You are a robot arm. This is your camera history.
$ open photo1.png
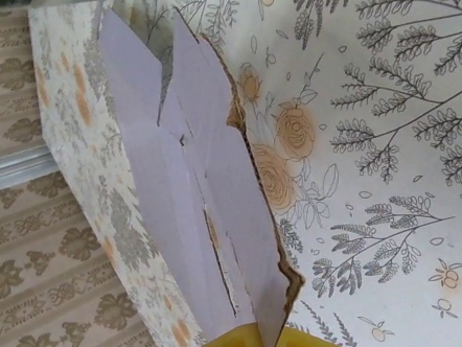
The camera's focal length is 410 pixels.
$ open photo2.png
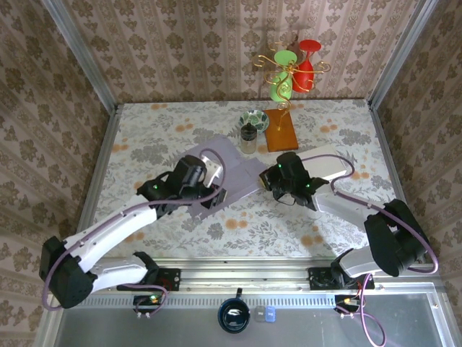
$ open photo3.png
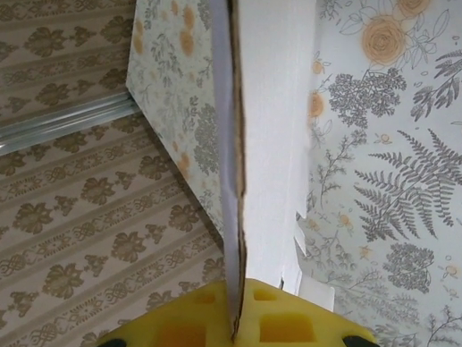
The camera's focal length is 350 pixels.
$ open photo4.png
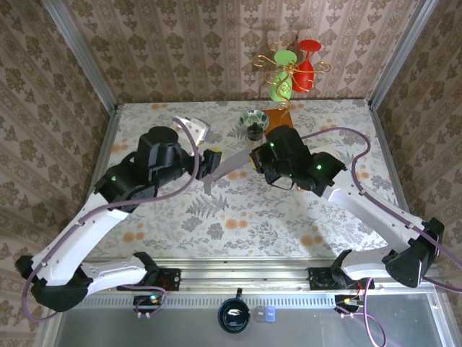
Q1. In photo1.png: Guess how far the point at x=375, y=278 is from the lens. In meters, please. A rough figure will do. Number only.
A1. 0.20

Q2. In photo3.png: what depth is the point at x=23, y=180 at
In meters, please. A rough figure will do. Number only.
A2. 0.72

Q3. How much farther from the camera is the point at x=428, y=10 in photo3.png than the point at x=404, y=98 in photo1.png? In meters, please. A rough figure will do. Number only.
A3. 0.12

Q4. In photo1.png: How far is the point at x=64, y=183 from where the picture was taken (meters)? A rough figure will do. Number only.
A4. 0.82

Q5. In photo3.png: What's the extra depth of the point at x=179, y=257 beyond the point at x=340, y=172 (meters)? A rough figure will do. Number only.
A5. 0.35

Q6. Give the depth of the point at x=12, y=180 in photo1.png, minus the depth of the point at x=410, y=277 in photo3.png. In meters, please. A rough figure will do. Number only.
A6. 0.40

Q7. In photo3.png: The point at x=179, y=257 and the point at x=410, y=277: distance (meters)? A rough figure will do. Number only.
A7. 0.49

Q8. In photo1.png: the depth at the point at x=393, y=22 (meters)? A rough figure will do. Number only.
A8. 0.14

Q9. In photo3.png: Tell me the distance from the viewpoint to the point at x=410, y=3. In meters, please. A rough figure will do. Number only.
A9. 0.28

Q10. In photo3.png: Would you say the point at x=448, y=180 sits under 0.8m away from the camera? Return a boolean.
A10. true

